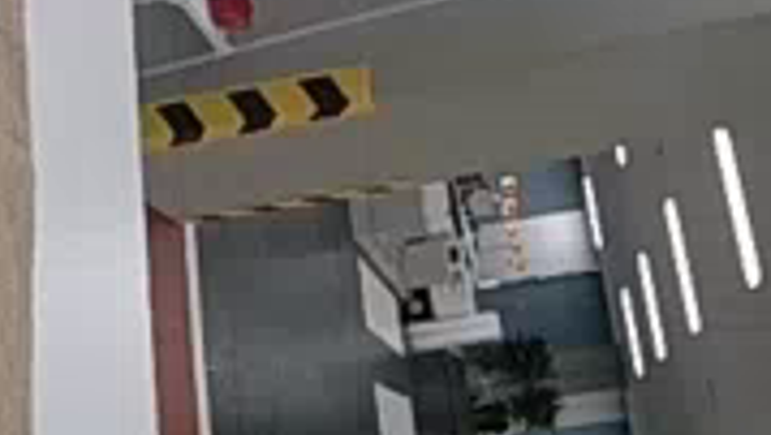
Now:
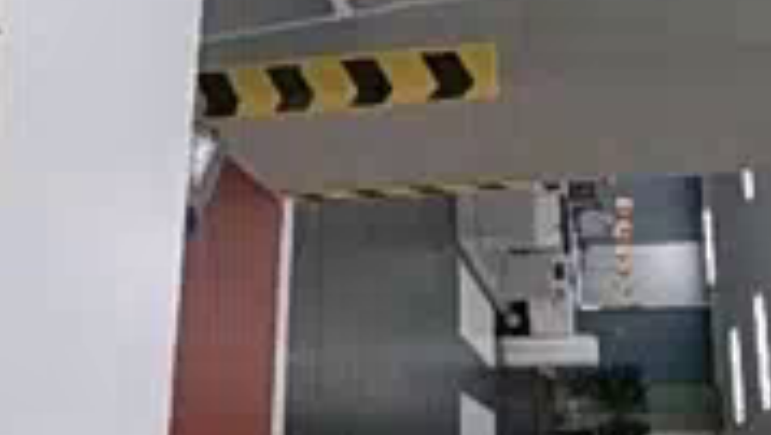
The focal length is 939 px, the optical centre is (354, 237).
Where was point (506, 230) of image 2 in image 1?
[399, 222]
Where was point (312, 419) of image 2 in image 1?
[236, 428]
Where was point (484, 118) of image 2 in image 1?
[362, 132]
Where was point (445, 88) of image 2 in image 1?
[324, 109]
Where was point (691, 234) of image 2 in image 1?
[574, 203]
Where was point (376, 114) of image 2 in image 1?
[264, 138]
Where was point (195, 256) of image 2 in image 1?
hidden
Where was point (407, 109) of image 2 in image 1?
[291, 131]
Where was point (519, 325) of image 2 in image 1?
[422, 311]
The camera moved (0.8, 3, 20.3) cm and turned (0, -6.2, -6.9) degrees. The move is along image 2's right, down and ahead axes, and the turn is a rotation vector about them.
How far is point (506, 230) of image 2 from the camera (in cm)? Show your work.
In image 1: (399, 222)
Lens distortion: small
With the camera's turn undone = (399, 222) rotated by (0, 6.2, 6.9) degrees = (503, 234)
Disparity in y = 234 - 230 = 4 px, too small to triangulate
Estimated depth ≈ 686.6 cm
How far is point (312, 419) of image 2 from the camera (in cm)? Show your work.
In image 1: (236, 428)
Lens distortion: small
With the camera's turn undone = (236, 428) rotated by (0, 6.2, 6.9) degrees = (316, 417)
Disparity in x = 316 - 312 = 4 px, too small to triangulate
Estimated depth ≈ 338.1 cm
